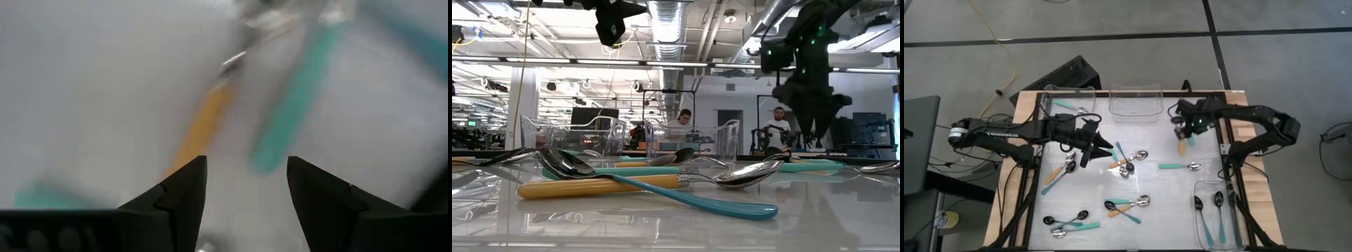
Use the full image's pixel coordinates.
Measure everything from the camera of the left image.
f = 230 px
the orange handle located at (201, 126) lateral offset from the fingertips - 28 mm to the left
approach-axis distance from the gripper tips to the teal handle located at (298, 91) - 57 mm
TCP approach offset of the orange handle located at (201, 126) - 58 mm
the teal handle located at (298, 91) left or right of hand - right
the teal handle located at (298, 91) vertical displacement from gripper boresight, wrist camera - 25 mm up
